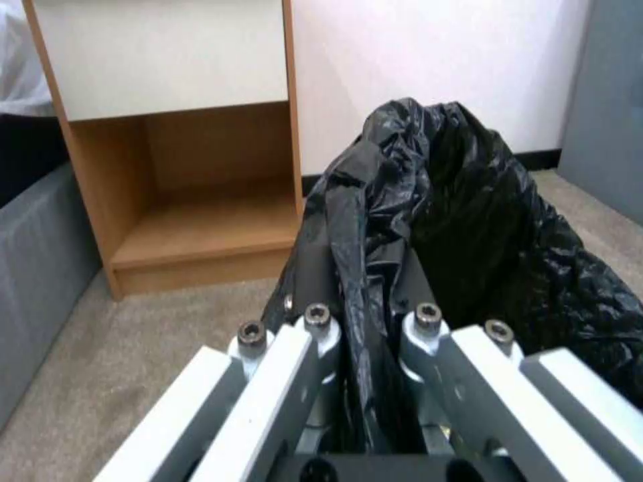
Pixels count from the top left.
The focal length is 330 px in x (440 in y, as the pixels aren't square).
1. In this picture, how far from the camera is pixel 57,272? [centimeters] Use a full sentence.
Measured from the camera, pixel 57,272 is 59.6 centimeters away.
2. From where this photo was taken, how far away is the trash bin @ 469,221? [centimeters] Use a full sentence.
The trash bin @ 469,221 lies at roughly 21.5 centimeters from the camera.
3. 100 centimeters — is pixel 86,282 closer than that to the camera?
yes
4. closer one? pixel 62,239 / pixel 609,174
Use a full sentence.
Looking at pixel 62,239 and pixel 609,174, the camera sits closer to pixel 62,239.
5. Work out how much farther pixel 205,284 lies from the camera than pixel 586,287 does. [centimeters] Use a full sentence.
Taking pixel 586,287 as the reference, pixel 205,284 is farther away by 47.4 centimeters.
